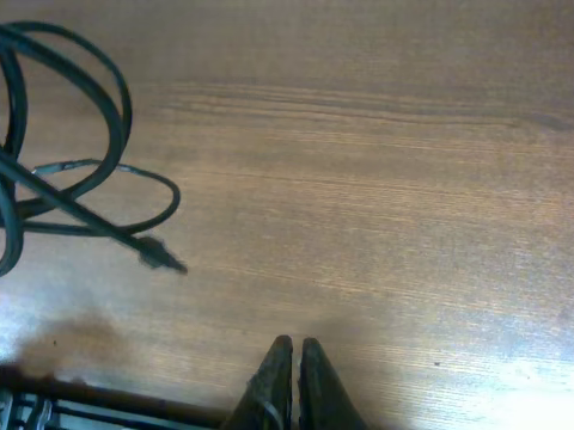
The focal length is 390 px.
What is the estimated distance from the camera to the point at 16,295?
457 mm

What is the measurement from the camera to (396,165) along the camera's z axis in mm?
396

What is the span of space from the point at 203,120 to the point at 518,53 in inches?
13.55

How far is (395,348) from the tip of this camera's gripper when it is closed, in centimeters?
30.4

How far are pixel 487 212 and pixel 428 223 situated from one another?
0.057m

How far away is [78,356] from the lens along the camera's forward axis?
0.430m

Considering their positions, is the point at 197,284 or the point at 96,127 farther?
the point at 96,127

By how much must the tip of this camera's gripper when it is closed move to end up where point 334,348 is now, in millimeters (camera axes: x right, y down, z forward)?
(44, 96, 283)

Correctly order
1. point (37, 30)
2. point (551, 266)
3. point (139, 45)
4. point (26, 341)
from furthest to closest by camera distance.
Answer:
point (37, 30) > point (139, 45) > point (26, 341) > point (551, 266)

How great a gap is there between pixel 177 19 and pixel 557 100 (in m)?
0.437

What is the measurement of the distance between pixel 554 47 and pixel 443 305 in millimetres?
287

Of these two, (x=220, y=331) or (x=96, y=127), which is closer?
(x=220, y=331)

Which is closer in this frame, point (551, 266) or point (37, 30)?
point (551, 266)

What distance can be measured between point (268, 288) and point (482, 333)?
0.209 m

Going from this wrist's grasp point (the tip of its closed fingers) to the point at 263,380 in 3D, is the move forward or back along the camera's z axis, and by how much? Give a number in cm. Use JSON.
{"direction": "back", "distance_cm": 2.5}

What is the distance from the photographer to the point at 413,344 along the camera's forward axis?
36.4 cm

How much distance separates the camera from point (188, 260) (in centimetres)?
42.2

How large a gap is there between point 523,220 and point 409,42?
221 mm

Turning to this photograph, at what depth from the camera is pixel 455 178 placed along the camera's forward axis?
0.382m

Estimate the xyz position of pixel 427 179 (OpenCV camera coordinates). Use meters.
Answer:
(0.142, -0.036, 0.387)

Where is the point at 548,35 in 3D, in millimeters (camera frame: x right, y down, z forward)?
(270, -186, 388)

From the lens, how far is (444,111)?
0.395 meters

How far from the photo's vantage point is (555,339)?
0.341 meters

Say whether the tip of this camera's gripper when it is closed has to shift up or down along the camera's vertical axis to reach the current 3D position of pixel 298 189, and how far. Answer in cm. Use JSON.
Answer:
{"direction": "up", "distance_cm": 6.2}

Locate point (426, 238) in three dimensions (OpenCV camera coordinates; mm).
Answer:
(137, 23, 377)

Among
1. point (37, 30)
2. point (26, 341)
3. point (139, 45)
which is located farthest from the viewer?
point (37, 30)

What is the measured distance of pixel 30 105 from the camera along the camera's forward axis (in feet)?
1.638
